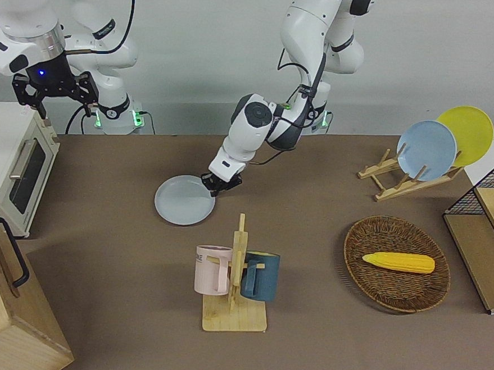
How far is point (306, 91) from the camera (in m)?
0.863
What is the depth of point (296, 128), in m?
0.879
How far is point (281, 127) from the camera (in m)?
0.877
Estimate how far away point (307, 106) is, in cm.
87.3
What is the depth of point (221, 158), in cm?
88.8
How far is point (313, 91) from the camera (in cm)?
86.2
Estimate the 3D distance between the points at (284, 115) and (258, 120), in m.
0.124
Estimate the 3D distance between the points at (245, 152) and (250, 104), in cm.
11.9
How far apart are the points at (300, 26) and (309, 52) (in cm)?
6.3
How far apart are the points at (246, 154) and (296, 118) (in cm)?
16.0
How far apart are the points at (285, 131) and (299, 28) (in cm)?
23.8
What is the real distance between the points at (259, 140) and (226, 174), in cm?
12.1
